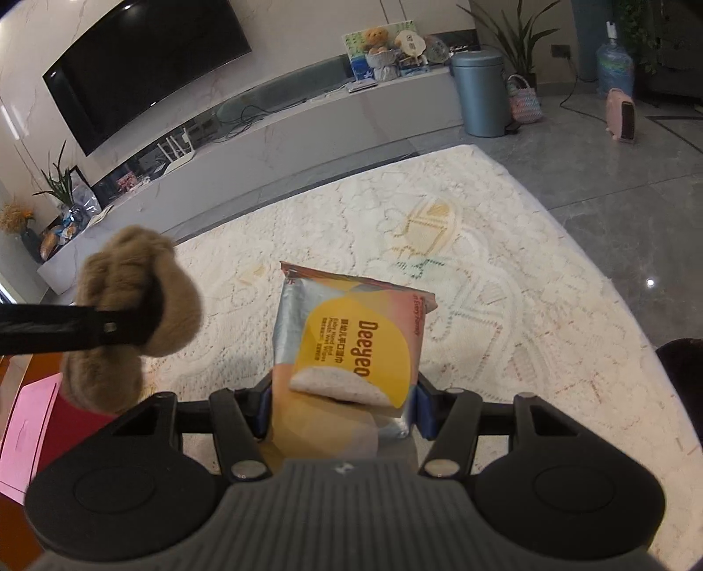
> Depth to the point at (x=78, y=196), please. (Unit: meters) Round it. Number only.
1.56
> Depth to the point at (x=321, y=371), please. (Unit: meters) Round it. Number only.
0.10
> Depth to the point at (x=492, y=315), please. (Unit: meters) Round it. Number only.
0.23
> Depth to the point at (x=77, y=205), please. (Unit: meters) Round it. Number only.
1.56
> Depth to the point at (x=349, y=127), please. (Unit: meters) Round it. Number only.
1.41
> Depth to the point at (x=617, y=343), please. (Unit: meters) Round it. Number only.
0.18
